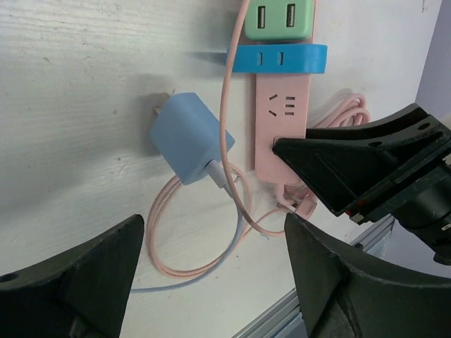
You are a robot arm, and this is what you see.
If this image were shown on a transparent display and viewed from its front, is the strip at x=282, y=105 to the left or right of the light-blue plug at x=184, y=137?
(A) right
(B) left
(A) right
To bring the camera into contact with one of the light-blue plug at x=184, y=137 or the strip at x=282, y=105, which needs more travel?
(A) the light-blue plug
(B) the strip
(B) the strip
